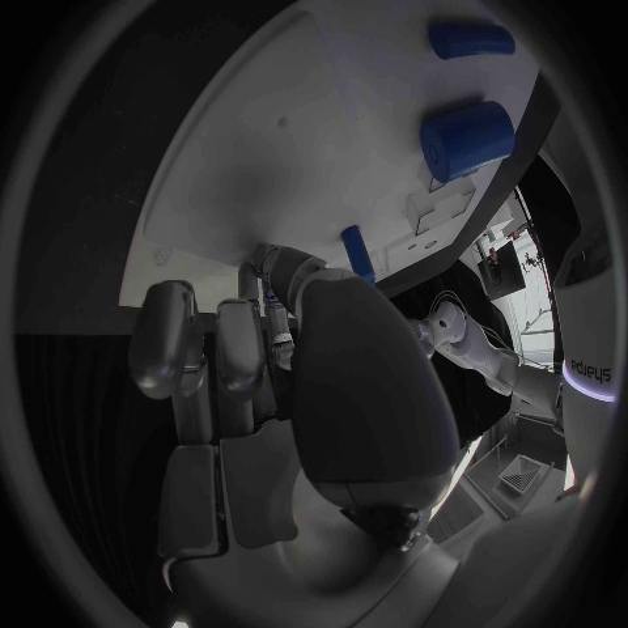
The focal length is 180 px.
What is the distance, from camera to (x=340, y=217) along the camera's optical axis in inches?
4.67

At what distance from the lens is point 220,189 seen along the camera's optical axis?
6.6 centimetres

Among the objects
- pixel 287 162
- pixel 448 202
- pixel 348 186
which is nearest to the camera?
pixel 287 162

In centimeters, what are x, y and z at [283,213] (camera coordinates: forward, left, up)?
(9.7, 1.5, 4.7)

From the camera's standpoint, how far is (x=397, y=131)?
75 millimetres

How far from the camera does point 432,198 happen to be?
12.0 centimetres

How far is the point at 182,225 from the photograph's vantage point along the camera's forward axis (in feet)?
0.234

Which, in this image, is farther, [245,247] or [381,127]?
[245,247]

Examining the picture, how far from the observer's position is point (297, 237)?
0.402 ft

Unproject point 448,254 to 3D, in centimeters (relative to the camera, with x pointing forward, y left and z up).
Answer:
(37.0, -36.5, 12.5)

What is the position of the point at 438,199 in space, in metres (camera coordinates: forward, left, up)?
(0.119, -0.115, 0.082)

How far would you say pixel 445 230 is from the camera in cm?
21.3

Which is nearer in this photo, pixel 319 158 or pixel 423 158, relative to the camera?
pixel 319 158

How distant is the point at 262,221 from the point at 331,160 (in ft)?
0.155

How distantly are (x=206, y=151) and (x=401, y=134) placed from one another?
105 mm

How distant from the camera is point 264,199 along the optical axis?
0.269ft

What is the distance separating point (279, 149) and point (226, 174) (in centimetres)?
2.4

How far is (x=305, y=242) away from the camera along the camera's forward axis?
0.432ft

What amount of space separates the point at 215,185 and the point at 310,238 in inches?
3.08

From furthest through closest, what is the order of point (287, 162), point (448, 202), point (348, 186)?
point (448, 202) > point (348, 186) > point (287, 162)

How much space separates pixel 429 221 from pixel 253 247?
16.7cm

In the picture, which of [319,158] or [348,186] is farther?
[348,186]

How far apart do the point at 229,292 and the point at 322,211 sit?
0.431 ft
